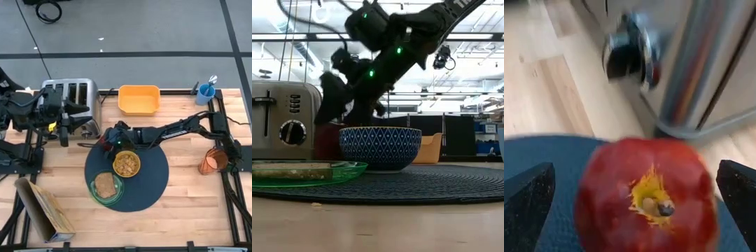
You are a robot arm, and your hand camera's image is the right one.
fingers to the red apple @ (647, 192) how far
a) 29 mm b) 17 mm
b) 17 mm
